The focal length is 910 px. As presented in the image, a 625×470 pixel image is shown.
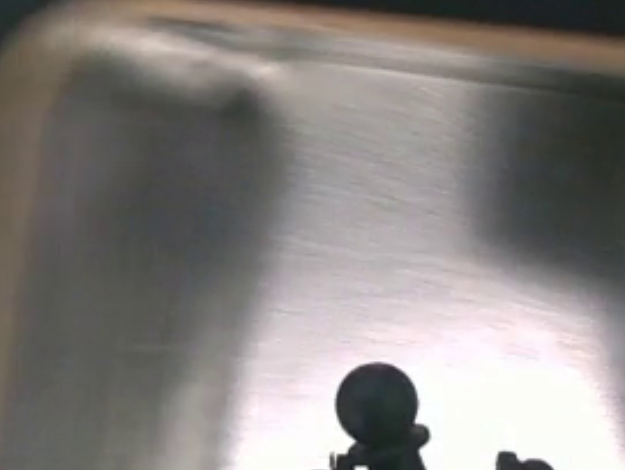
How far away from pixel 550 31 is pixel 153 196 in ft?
0.263

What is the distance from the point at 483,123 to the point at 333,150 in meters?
0.028

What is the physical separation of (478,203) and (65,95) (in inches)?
3.30

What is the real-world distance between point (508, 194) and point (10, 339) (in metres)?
0.103

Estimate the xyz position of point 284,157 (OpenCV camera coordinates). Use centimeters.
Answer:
(-0.5, -1.4, 16.8)

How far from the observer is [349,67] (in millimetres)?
163

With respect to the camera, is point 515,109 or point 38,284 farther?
point 38,284

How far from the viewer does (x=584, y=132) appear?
0.153 metres

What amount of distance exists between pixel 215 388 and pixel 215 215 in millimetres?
33

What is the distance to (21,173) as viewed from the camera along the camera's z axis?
0.606ft

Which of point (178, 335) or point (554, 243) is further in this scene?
point (178, 335)

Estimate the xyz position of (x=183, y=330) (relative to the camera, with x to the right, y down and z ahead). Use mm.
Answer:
(-24, 18, 175)

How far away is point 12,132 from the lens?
185mm

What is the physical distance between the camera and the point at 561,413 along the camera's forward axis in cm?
15.6

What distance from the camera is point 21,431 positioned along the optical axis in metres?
0.187

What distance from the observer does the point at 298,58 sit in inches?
6.53

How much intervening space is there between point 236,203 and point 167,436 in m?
0.047

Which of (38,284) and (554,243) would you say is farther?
(38,284)

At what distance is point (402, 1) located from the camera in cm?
16.2

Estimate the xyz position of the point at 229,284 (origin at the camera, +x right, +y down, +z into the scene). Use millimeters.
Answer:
(-15, 9, 172)

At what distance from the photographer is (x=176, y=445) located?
176mm
